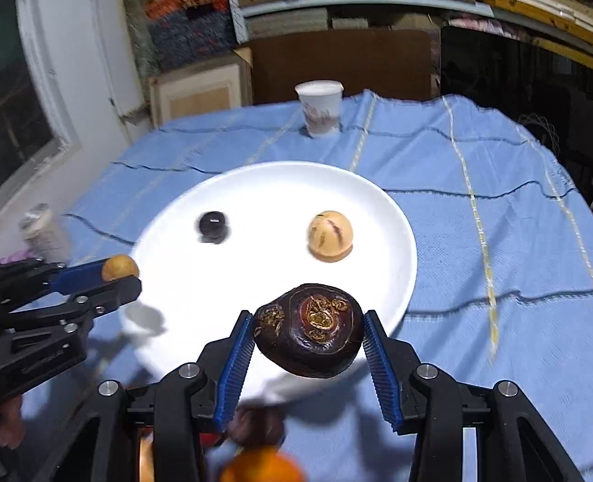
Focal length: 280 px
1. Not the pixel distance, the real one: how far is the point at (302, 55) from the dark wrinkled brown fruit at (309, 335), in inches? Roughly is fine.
52 in
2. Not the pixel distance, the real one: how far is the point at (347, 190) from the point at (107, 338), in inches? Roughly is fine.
11 in
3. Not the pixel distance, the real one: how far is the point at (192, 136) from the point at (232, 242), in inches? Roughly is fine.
15 in
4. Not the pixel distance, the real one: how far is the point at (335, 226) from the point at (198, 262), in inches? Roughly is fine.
5 in
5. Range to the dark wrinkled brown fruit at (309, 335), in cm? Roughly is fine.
10 cm
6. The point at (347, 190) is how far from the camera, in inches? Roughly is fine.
11 in
